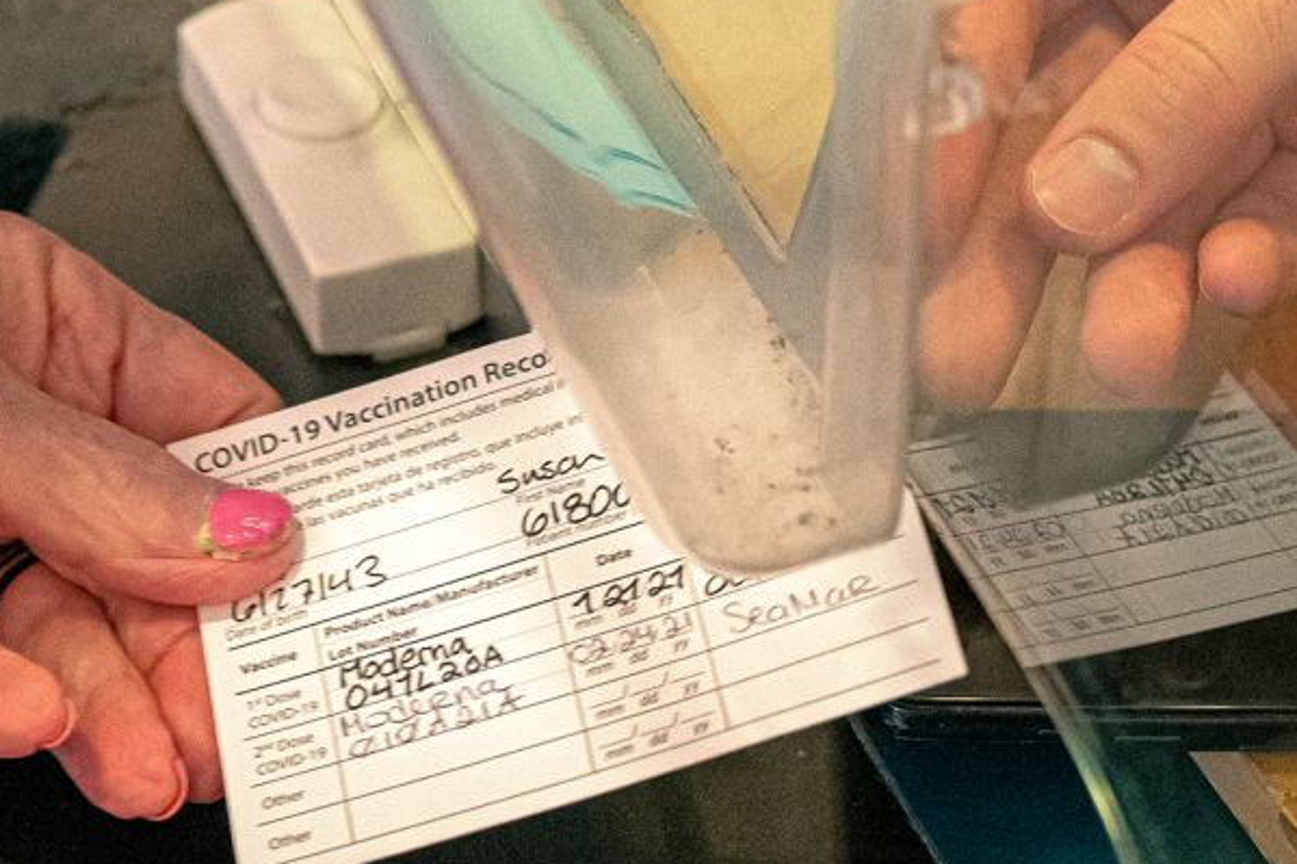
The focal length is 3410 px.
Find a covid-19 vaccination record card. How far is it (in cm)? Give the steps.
Location: (507, 622)
Opposite edges: (206, 629), (942, 616)
Apparent size = sqrt((942 - 206)**2 + (629 - 616)**2) = 736 px
Physical size ~ 9.9 cm
Distance from the camera = focal length * physical size / apparent size = 3410 * 9.9 / 736 = 45.9 cm
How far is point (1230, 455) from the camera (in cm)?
43.5
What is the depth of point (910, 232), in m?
0.377
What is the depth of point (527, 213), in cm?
44.4
